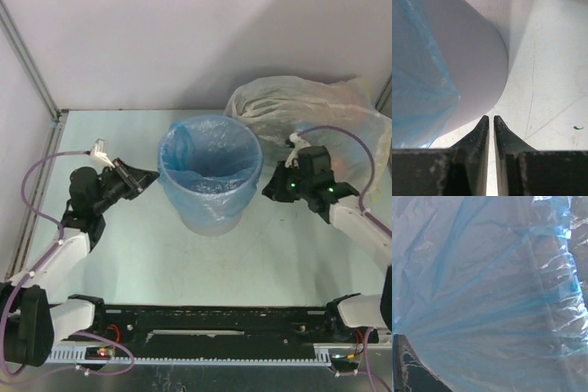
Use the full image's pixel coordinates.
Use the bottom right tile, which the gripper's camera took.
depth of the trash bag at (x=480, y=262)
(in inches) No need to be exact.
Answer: About 6 inches.
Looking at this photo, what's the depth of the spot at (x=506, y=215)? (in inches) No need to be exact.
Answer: About 5 inches.
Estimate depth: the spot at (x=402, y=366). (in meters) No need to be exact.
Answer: About 0.10 meters.
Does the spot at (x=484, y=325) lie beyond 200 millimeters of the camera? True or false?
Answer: False.
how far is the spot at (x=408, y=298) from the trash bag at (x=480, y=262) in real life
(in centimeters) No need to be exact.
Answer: About 3 centimeters.
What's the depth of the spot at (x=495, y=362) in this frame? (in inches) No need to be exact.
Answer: About 6 inches.
